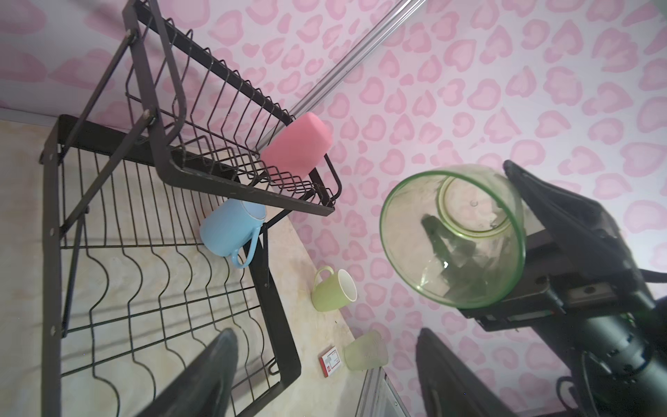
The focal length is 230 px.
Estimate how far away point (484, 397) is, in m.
0.061
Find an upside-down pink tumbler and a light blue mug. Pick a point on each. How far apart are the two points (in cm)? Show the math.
Upside-down pink tumbler: pixel (298, 144), depth ≈ 34.7 cm
Light blue mug: pixel (228, 235), depth ≈ 40.5 cm
Difference across the image ≈ 18.4 cm
Depth difference = 40.5 − 34.7 = 5.8 cm
Distance = √(difference across the image² + depth difference²) = √(18.4² + 5.8²) = 19.3 cm
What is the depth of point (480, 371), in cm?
65.1
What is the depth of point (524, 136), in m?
0.569
